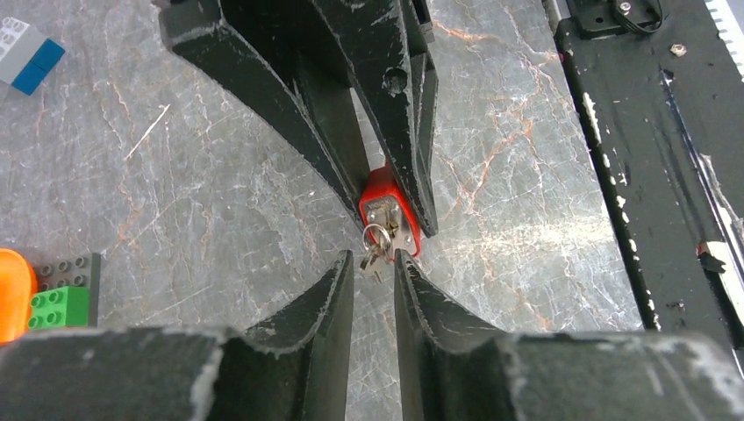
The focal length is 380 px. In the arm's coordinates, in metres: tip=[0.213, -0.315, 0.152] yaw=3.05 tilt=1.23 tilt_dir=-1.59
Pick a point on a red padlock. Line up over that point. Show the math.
Red padlock: at (383, 205)
Spot straight below the gripper: (376, 262)
Offset right in the image ≈ 0.005 m
Offset up in the image ≈ 0.021 m
Image right, in the arm's axes = (cos(yaw), sin(yaw)) = (cos(3.05), sin(3.05)) = (-0.996, 0.091)
Image up, in the arm's axes = (-sin(yaw), cos(yaw)) = (-0.091, -0.996)
Move = offset right × image right + offset up × image up = 0.005 × (-0.996, 0.091) + 0.021 × (-0.091, -0.996) = (-0.007, -0.020) m
New position = tip + move = (0.213, -0.315) + (-0.007, -0.020) = (0.206, -0.335) m
Length of the move = √((-0.007)² + (-0.020)²) = 0.021 m
Already lined up (within 0.02 m)? 0.021 ≥ 0.02, so no
